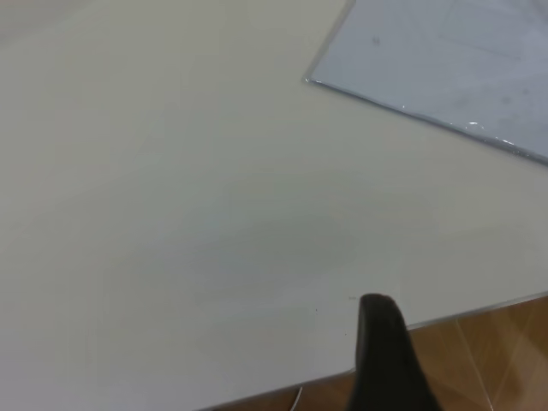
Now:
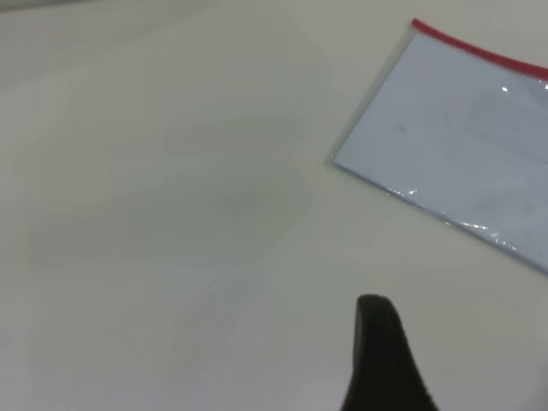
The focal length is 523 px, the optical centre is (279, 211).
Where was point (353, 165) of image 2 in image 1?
[330, 80]
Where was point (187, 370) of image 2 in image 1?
[182, 280]
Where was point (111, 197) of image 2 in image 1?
[97, 133]
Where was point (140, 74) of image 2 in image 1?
[118, 22]
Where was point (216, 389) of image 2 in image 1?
[211, 295]
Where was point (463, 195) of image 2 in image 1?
[441, 95]
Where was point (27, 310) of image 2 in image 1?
[24, 241]
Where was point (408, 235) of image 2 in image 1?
[390, 137]
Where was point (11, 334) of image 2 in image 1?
[10, 264]
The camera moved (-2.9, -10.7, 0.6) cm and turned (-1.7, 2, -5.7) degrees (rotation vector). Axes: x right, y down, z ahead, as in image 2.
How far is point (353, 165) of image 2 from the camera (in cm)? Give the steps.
Same point in image 1: (330, 80)
Lens distortion: small
Corrected for the turn = (330, 80) rotated by (1.7, -2, 5.7) degrees = (326, 69)
Parallax in y = 69 - 165 = -96 px
Pixels from centre = 69 - 211 = -142 px
Depth = (focal length · move down - pixels from centre · move ahead) / parallax = (523 · (-10.7) - (-142) · 0.6) / (-96) = (-5596.1 - (-85.2)) / (-96) = -5510.9 / (-96) = 57.4 cm
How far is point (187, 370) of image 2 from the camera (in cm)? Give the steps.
Same point in image 1: (182, 280)
Lens distortion: small
Corrected for the turn = (182, 280) rotated by (1.7, -2, 5.7) degrees = (158, 254)
Parallax in y = 254 - 370 = -116 px
Pixels from centre = 254 - 211 = 43 px
Depth = (focal length · move down - pixels from centre · move ahead) / parallax = (523 · (-10.7) - 43 · 0.6) / (-116) = (-5596.1 - 25.8) / (-116) = -5621.9 / (-116) = 48.5 cm
